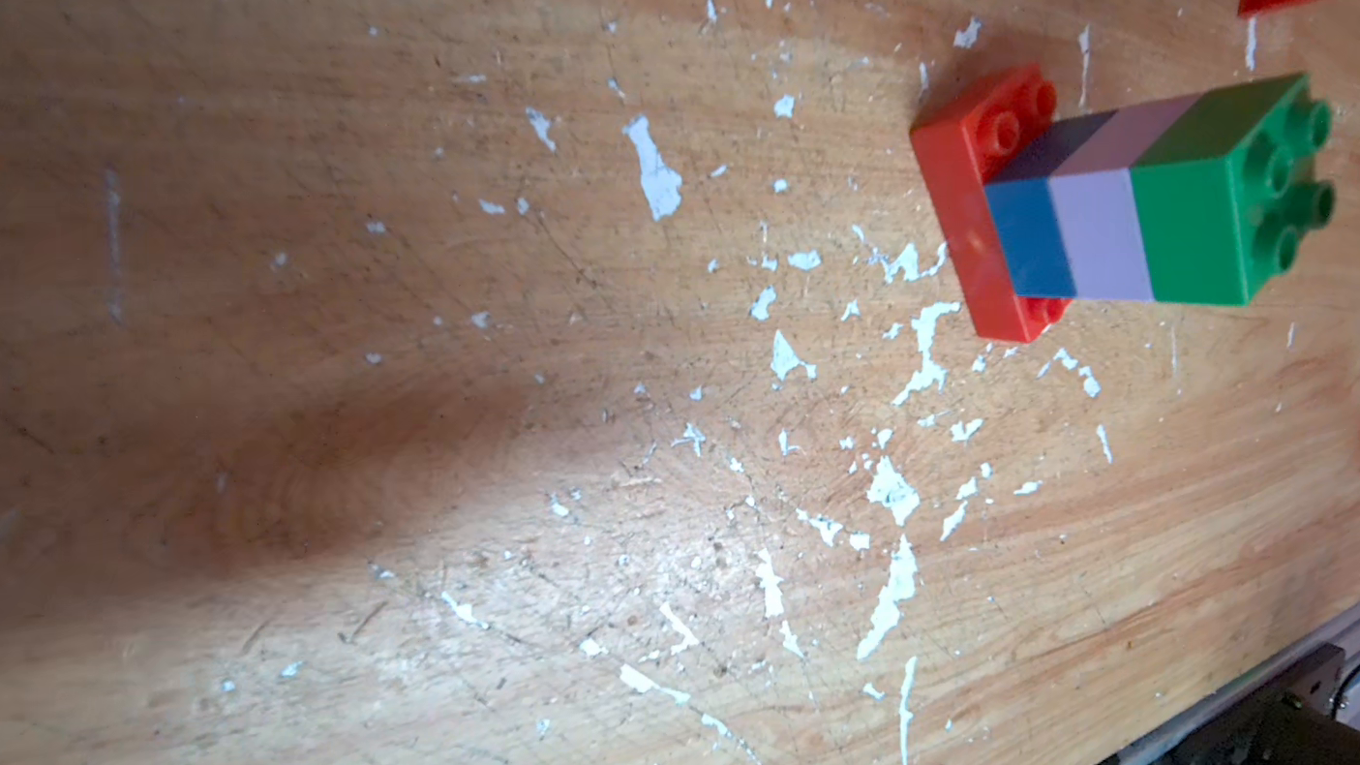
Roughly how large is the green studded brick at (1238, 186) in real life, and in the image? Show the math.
Physical size ≈ 4.1 cm
Endpoints: (1220, 89), (1258, 291)
Size in the image = √((1258 − 1220)² + (291 − 89)²) = 206 px
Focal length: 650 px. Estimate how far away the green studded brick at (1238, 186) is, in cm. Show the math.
Depth = focal length × physical size / size in the image = 650 × 4.1 / 206 = 12.9 cm
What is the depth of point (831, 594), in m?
0.195
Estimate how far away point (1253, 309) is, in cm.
29.3
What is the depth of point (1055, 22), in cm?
19.6
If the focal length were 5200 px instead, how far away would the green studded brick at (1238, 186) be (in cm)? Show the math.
Depth = focal length × physical size / size in the image = 5200 × 4.1 / 206 = 103.5 cm
